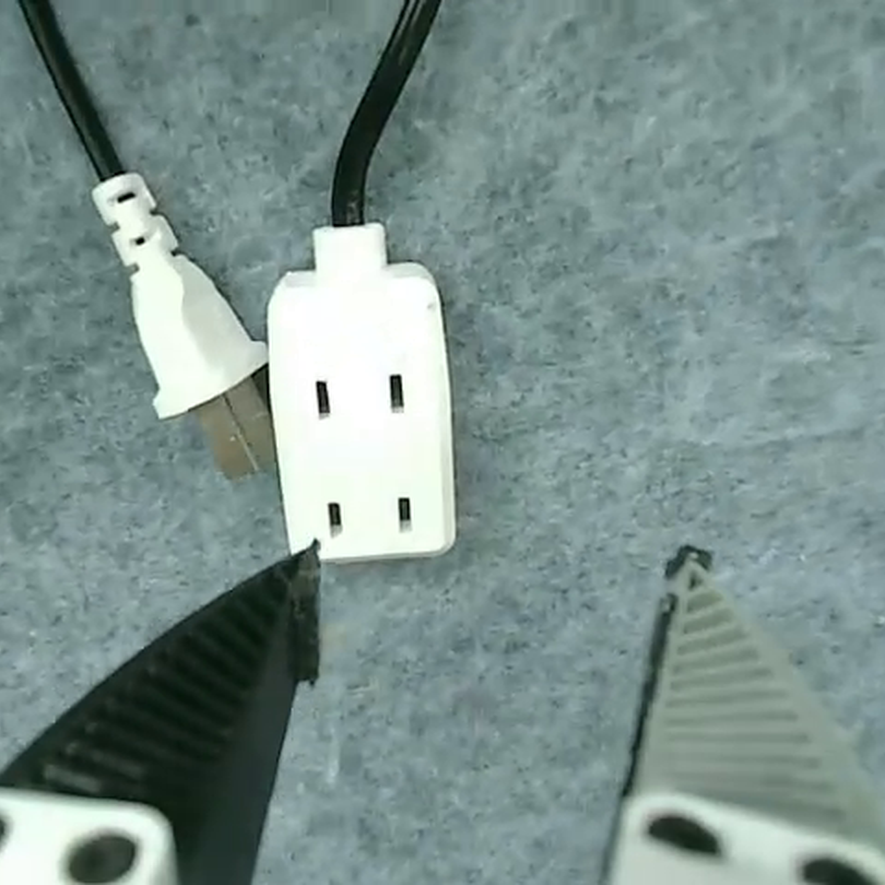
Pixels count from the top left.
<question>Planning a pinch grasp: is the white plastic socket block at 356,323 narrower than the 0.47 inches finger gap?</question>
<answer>no</answer>
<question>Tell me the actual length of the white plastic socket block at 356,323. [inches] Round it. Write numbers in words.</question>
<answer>two inches</answer>
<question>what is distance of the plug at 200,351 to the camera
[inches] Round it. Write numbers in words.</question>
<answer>five inches</answer>
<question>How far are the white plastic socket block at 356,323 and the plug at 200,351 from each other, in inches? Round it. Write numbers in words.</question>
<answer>one inch</answer>
